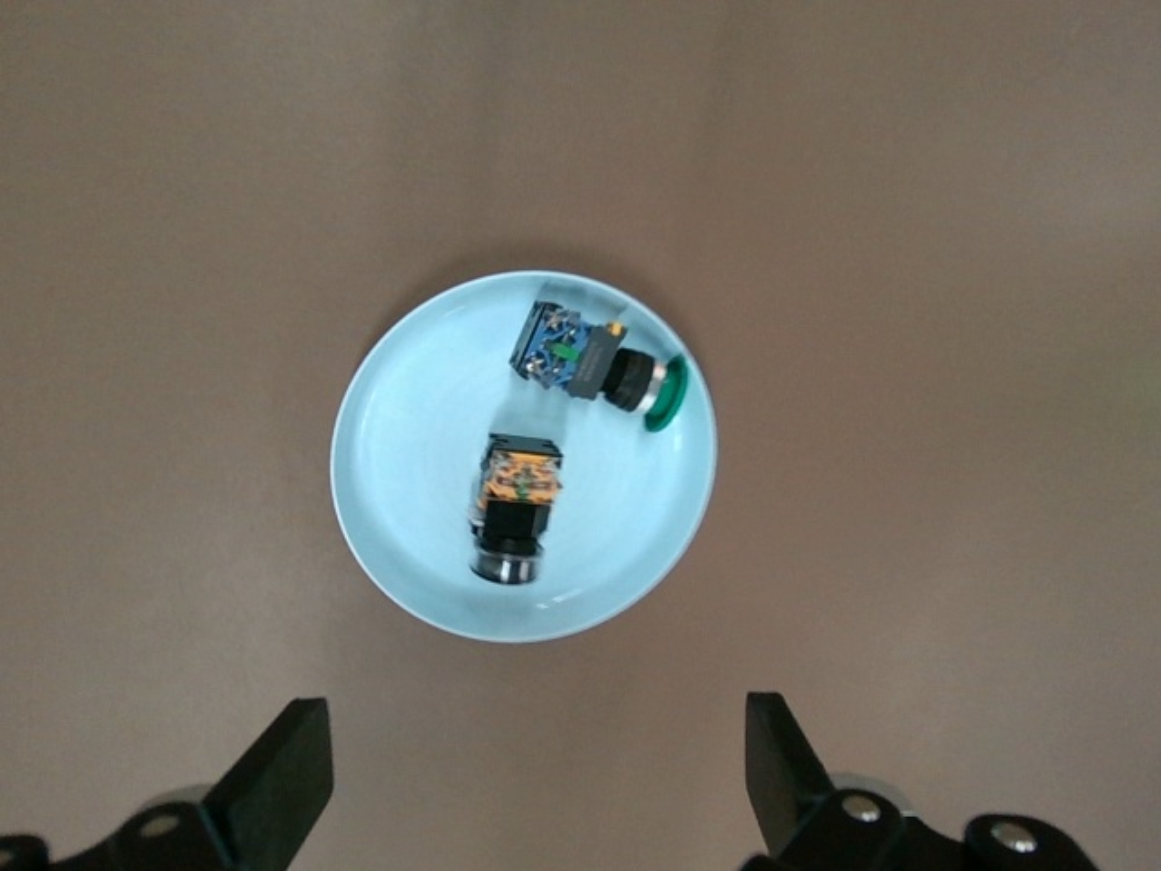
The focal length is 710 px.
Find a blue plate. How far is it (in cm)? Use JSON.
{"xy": [425, 400], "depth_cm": 32.8}
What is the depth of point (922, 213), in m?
0.367
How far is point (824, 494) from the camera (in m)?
0.401
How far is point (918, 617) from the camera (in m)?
0.445
